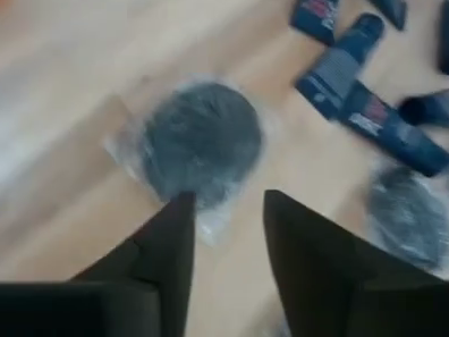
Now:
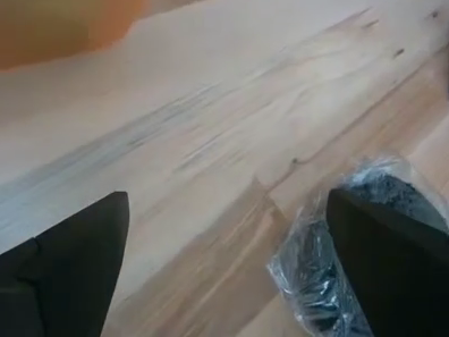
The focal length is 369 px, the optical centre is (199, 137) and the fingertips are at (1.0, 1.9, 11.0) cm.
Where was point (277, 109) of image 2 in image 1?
[134, 41]
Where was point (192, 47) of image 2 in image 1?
out of view
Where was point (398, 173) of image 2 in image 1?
[227, 82]
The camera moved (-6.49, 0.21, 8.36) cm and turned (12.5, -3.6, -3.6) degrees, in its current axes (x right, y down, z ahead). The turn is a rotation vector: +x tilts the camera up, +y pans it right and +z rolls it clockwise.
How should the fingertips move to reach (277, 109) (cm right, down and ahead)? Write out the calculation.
In image 1: (134, 41)
Lens distortion: small
With the camera's turn undone = (134, 41) rotated by (-12.5, 3.6, 3.6) degrees = (163, 121)
Parallax in x = 163 - 277 = -114 px
Pixels from centre = 163 - 199 = -36 px
Depth = (focal length * move right - pixels from centre * move ahead) / parallax = (369 * (-6.49) - (-36) * 8.36) / (-114) = (-2394.81 - (-300.96)) / (-114) = -2093.85 / (-114) = 18.4 cm
Right of the camera = (x - centre x) * depth / focal length = (277 - 199) * 18.4 / 369 = 3.9 cm
Down from the camera = (y - centre y) * depth / focal length = (109 - 137) * 18.4 / 369 = -1.4 cm
From the fingertips = (right, down, depth) - fingertips = (3.9, -1.4, 18.4) - (1.0, 1.9, 11.0) = (2.9, -3.3, 7.4) cm
Would closing now pinch that exact spot? no
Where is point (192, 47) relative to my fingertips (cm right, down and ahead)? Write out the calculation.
In image 1: out of view, so can't triangulate
Depth by eye ~ 17.9 cm
Right of the camera = (x - centre x) * depth / focal length = (192 - 199) * 17.9 / 369 = -0.3 cm
Down from the camera = (y - centre y) * depth / focal length = (47 - 137) * 17.9 / 369 = -4.4 cm
From the fingertips = (right, down, depth) - fingertips = (-0.3, -4.4, 17.9) - (1.0, 1.9, 11.0) = (-1.3, -6.3, 6.9) cm
Would closing now pinch that exact spot? no
